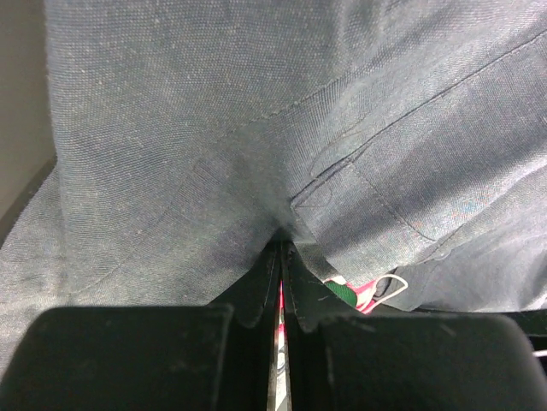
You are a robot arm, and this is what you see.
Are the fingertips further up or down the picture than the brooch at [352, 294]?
up
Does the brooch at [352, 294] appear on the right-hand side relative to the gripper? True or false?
true
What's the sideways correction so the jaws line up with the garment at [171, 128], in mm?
left 29
